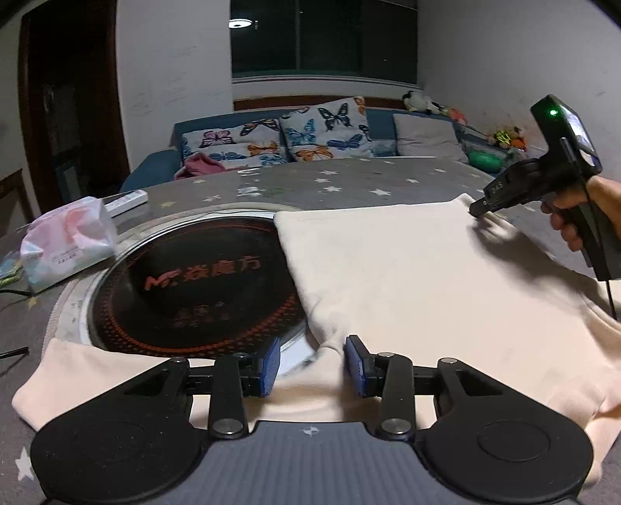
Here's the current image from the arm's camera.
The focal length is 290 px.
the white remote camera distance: 37.6 centimetres
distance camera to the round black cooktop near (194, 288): 23.1 centimetres
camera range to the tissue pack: 22.0 centimetres
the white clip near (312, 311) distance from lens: Not in view
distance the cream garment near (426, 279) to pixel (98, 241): 32.1 centimetres
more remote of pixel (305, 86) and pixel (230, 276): Pixel (305, 86)
